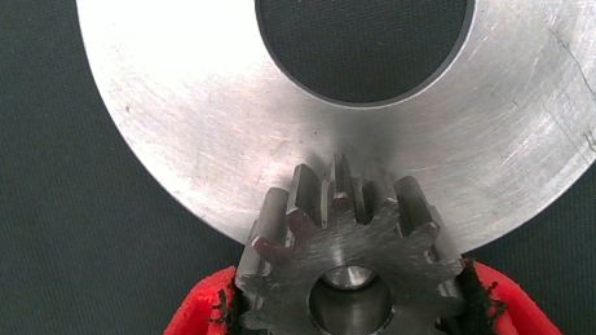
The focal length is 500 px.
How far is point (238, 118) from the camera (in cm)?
12.0
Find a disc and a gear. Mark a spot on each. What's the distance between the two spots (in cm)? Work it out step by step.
Disc: at (535, 89), depth ≈ 11.7 cm
Gear: at (362, 309), depth ≈ 9.5 cm
Difference across the image ≈ 6.3 cm
Depth difference = 11.7 - 9.5 = 2.2 cm
Straight-line distance = √(difference across the image² + depth difference²) = √(6.3² + 2.2²) = 6.7 cm
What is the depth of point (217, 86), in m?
0.118
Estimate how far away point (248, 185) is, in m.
0.124
